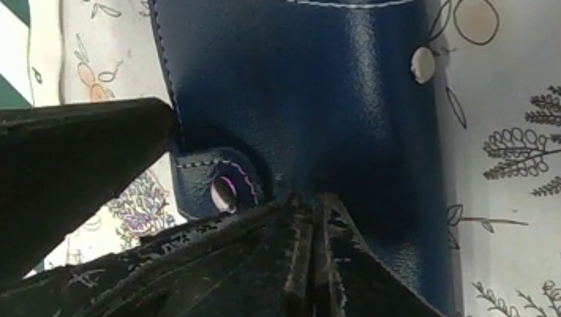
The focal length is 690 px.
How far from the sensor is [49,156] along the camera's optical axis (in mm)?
163

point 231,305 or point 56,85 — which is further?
point 56,85

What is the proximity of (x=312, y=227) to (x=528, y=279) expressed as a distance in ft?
0.155

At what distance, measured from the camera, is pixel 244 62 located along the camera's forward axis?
0.494 feet

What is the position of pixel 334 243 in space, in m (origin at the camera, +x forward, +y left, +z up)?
(0.112, -0.009, -0.014)

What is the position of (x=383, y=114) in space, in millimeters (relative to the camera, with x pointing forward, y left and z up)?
(127, -19, 8)

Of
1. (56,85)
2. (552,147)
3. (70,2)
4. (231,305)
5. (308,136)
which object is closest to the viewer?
(231,305)

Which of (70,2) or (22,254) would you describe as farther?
(70,2)

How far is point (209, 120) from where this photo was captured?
170 mm

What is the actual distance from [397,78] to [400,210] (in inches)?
1.06

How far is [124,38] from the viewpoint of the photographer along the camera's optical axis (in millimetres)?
210

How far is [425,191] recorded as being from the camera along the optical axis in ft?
0.436

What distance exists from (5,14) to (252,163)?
0.149m

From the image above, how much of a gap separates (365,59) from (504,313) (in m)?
0.062

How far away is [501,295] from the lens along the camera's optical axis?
142mm

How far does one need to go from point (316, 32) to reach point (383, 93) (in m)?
0.018

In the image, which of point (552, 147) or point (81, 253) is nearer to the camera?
point (552, 147)

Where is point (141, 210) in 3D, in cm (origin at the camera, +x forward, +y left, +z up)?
(24.6, 4.9, -1.8)

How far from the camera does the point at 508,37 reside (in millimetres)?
117

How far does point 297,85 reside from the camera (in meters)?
0.141

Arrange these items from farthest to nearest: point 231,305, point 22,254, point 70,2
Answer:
1. point 70,2
2. point 22,254
3. point 231,305

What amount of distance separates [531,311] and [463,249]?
0.018 meters

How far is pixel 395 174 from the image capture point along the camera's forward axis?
0.431 feet
